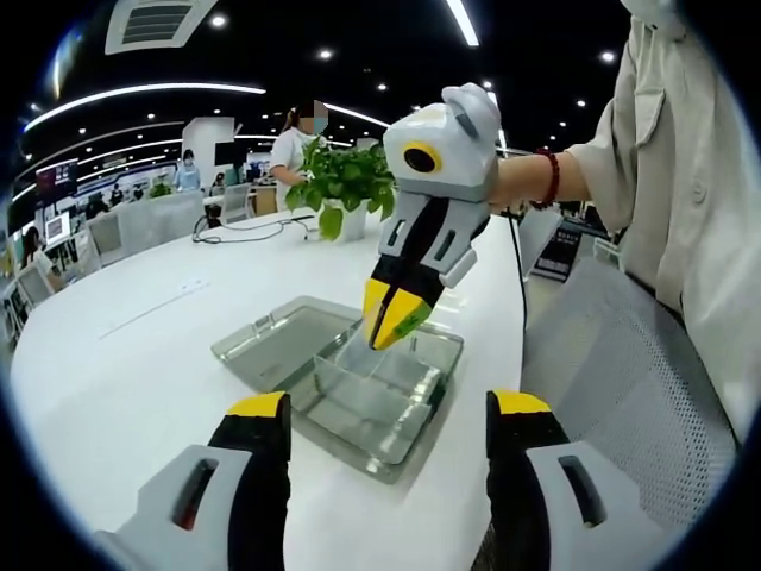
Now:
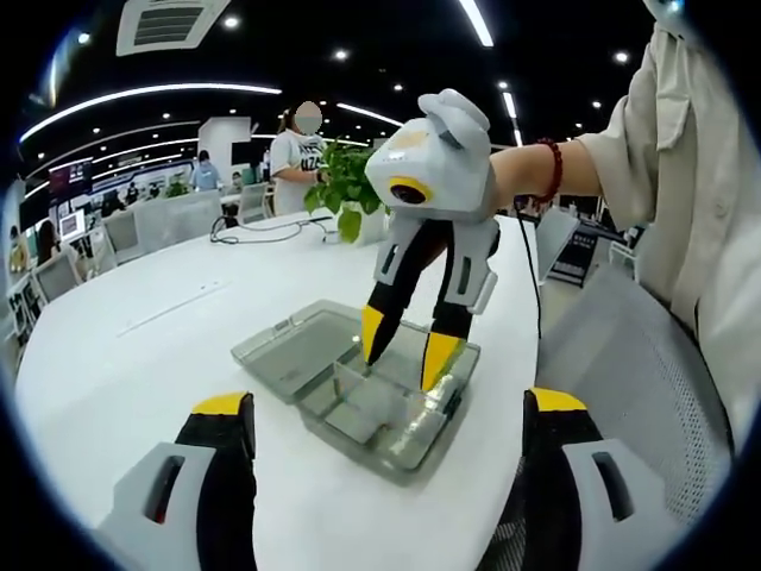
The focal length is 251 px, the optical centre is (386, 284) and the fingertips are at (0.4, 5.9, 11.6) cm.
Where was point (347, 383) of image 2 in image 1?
[329, 378]
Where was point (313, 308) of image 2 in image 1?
[294, 304]
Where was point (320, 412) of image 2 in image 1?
[301, 407]
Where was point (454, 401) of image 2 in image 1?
[438, 394]
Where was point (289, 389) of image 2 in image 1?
[269, 385]
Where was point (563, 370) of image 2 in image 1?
[549, 362]
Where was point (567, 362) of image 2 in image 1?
[554, 354]
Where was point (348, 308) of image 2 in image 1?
[329, 304]
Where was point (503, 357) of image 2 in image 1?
[488, 348]
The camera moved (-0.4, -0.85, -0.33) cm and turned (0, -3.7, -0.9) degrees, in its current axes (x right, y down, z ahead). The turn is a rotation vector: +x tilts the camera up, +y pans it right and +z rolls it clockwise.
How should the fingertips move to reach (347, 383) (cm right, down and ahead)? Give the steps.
Match in image 1: (329, 378)
Lens distortion: small
With the camera's turn undone = (329, 378) rotated by (0, 3.7, 0.9) degrees = (344, 376)
Shift in y = 376 - 383 = -7 px, too small to triangulate
Depth: about 21.9 cm
Right of the camera: about -3.6 cm
Down from the camera: about 9.3 cm
Offset = (right, down, depth) - fingertips = (-3.6, 9.3, 21.9) - (0.4, 5.9, 11.6) = (-4.0, 3.4, 10.3) cm
If I closed now, would that point be between the fingertips? no
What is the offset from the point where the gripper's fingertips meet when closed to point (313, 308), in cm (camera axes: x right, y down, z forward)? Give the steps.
Match in image 1: (294, 304)
Lens distortion: small
With the camera's turn undone = (294, 304) rotated by (0, 3.7, 0.9) degrees = (312, 302)
Shift in y = 302 - 308 = -6 px, too small to triangulate
Depth: about 34.6 cm
Right of the camera: about -10.4 cm
Down from the camera: about 3.5 cm
Offset = (right, down, depth) - fingertips = (-10.4, 3.5, 34.6) - (0.4, 5.9, 11.6) = (-10.8, -2.4, 23.0) cm
If I closed now, would that point be between the fingertips? no
